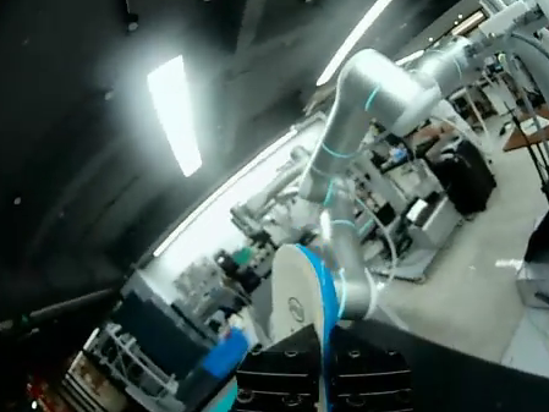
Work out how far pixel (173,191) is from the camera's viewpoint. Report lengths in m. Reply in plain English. Along the camera's viewing axis, pixel (173,191) is 4.83 m out.
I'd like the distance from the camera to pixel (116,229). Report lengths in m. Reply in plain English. Along the camera's viewing axis, pixel (116,229) is 3.99 m out.
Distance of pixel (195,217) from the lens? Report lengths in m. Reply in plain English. In this image, the depth of pixel (195,217) is roughly 4.89 m.
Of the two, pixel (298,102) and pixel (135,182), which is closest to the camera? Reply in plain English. Out of pixel (298,102) and pixel (135,182), closest to the camera is pixel (135,182).
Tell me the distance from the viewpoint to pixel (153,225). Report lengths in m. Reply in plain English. The depth of pixel (153,225) is 4.79 m.
